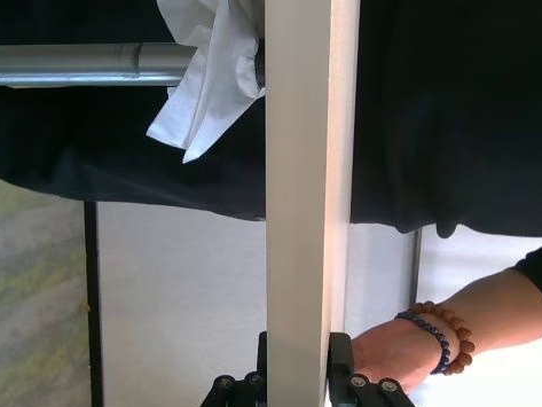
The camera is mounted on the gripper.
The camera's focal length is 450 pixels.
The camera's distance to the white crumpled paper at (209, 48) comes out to 10 in.
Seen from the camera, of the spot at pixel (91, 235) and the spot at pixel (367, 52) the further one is the spot at pixel (91, 235).
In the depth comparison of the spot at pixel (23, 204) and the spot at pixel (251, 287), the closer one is the spot at pixel (23, 204).
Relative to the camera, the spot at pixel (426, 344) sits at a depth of 17 in.
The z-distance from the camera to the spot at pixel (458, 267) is 47 in.
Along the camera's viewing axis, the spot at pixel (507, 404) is 47 in out.
